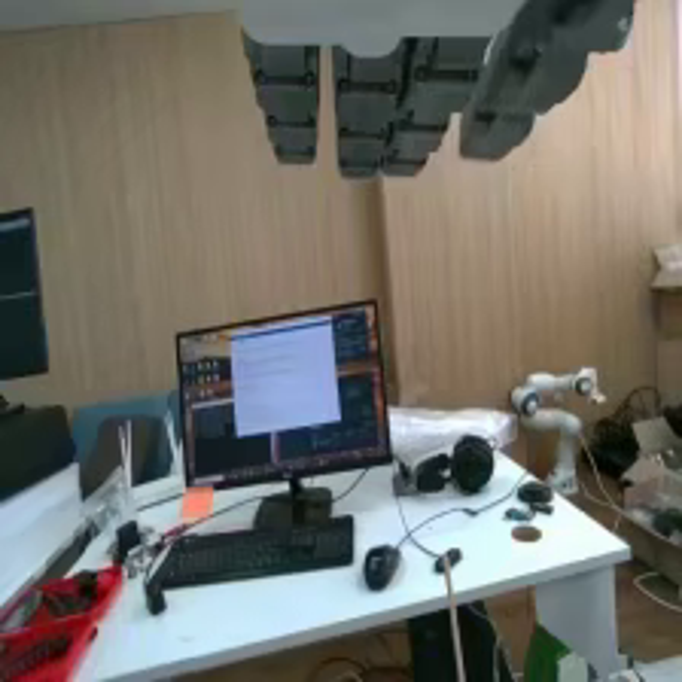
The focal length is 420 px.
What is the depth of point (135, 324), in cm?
264.2
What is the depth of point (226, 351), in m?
1.101
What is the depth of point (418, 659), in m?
1.018
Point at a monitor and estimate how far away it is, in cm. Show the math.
Pixel: (284, 391)
Edge pixels: (184, 427), (384, 407)
Apparent size = sqrt((384 - 184)^2 + (427 - 407)^2) = 201 px
Physical size ≈ 52.5 cm
Distance from the camera = focal length * physical size / apparent size = 420 * 52.5 / 201 = 109.7 cm
